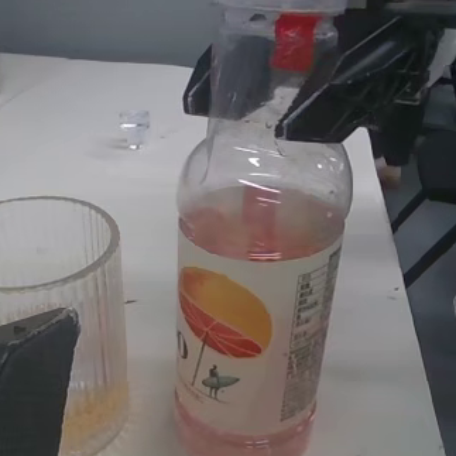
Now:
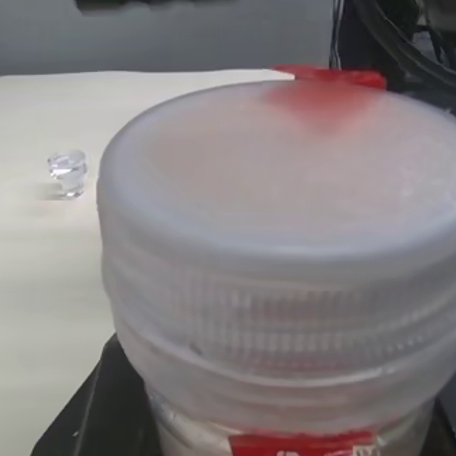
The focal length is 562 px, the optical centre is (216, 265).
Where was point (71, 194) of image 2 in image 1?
[134, 146]
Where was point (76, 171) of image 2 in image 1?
[140, 127]
